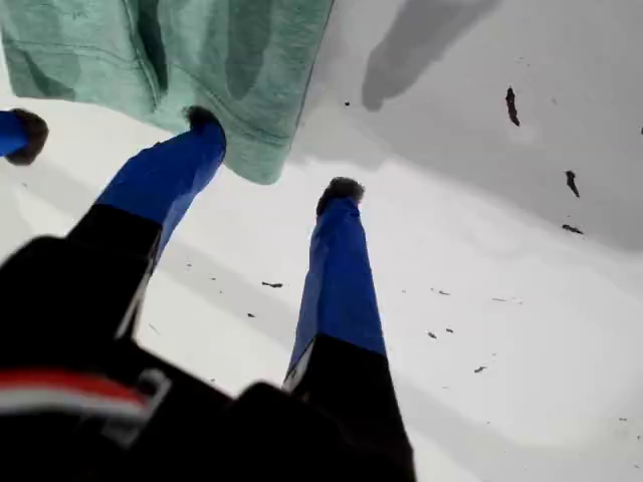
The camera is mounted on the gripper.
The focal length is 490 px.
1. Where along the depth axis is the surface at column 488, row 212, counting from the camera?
174 mm.
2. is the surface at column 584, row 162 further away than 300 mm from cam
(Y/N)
N.
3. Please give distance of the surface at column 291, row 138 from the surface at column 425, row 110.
54 mm.
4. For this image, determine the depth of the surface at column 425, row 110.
162 mm.
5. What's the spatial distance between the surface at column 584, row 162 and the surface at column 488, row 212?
34 mm.
